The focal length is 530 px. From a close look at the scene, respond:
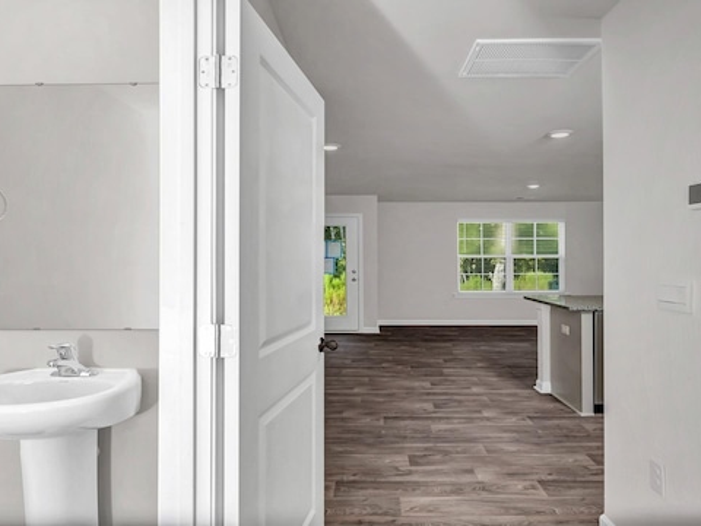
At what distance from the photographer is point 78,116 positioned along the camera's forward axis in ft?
6.12

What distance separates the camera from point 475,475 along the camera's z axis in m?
2.80

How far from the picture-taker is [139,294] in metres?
1.86

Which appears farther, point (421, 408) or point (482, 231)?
point (482, 231)

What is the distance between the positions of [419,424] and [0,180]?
289 cm

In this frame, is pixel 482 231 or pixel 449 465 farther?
pixel 482 231

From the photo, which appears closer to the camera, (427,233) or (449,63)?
(449,63)

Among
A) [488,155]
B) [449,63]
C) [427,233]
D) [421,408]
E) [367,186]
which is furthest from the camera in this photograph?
[427,233]

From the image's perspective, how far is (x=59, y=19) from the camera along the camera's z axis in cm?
185

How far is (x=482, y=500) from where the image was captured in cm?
252

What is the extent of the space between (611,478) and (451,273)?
700 cm

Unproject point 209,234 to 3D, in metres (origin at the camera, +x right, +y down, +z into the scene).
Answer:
(-0.35, -0.07, 1.33)

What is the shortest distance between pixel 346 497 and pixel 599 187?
6.49 metres

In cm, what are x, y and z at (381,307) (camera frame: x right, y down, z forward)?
(55, 77, 921)

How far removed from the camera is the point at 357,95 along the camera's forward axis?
11.3 feet

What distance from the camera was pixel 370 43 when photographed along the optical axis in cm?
258

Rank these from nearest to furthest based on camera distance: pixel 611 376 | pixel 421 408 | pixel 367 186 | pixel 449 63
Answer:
pixel 611 376 → pixel 449 63 → pixel 421 408 → pixel 367 186

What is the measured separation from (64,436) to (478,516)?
68.1 inches

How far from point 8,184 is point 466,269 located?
804 cm

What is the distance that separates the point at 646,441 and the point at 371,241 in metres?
6.79

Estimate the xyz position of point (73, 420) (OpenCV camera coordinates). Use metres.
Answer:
(-0.77, 0.43, 1.49)

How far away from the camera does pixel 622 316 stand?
2090 millimetres

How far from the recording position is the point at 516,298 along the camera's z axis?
30.0 ft
